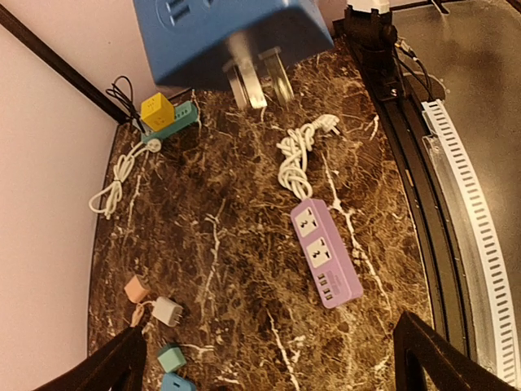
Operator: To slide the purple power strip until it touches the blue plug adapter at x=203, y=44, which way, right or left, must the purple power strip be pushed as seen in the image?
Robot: left
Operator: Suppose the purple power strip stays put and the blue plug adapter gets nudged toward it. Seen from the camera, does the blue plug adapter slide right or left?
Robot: right
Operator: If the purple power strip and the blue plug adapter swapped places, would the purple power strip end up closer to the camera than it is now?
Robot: yes
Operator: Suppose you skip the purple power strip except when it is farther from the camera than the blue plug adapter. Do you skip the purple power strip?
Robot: no
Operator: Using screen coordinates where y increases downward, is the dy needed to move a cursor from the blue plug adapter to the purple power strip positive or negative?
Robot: positive
